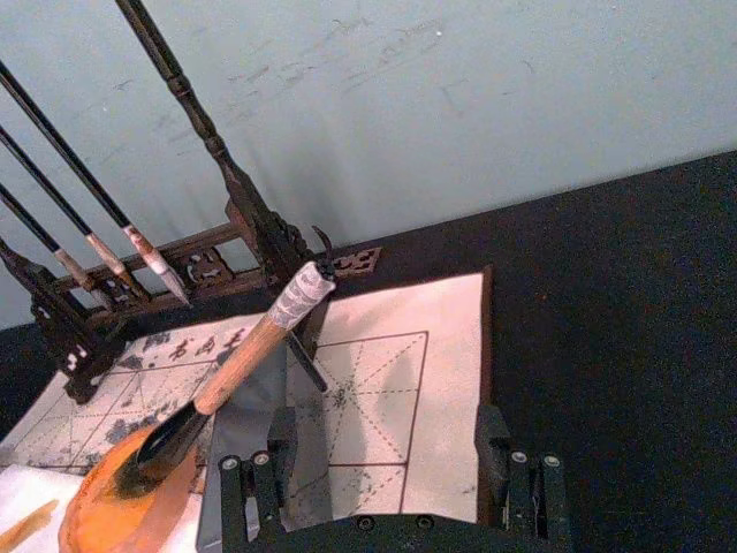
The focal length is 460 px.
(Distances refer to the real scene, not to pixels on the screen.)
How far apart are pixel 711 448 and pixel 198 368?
1.190 ft

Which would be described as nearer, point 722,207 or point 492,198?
point 722,207

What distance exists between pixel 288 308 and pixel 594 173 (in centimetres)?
29.9

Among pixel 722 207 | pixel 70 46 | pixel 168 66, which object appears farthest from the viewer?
pixel 70 46

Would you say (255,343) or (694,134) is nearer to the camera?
(255,343)

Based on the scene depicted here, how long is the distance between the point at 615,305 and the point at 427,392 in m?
0.12

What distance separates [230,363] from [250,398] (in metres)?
0.04

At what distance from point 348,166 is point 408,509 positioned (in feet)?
0.95

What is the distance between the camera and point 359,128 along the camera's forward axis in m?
0.39

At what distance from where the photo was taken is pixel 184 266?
1.225 ft

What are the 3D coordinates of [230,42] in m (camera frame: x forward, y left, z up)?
(0.363, 0.109, 0.189)

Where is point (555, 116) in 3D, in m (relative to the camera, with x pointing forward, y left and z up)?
(0.348, -0.146, 0.124)

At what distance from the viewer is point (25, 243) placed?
1.869ft

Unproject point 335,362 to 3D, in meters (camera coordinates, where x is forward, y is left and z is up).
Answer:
(0.332, 0.022, -0.062)

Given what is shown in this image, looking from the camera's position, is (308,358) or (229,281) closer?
(308,358)

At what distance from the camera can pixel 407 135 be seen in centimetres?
38.3

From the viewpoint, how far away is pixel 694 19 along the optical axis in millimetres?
292

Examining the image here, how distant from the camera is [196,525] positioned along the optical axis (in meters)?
0.27

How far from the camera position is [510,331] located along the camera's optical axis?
289mm

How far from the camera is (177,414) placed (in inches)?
9.88

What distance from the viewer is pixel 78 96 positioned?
0.43 metres

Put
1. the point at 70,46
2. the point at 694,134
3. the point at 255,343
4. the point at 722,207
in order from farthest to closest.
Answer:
the point at 70,46 > the point at 694,134 > the point at 722,207 > the point at 255,343

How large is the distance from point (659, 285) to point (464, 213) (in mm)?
184
